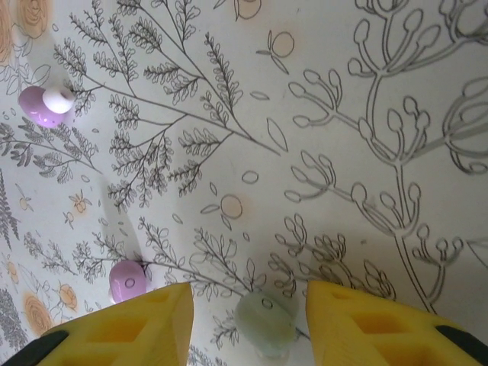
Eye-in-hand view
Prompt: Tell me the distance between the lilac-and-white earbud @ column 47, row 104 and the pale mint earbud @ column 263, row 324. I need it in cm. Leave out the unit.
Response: 13

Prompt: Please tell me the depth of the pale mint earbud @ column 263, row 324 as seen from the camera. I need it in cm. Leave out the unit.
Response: 10

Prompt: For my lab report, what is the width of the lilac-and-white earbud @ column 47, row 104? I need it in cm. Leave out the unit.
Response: 2

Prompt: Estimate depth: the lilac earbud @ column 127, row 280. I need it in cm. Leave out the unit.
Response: 13

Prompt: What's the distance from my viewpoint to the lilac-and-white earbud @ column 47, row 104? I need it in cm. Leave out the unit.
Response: 13

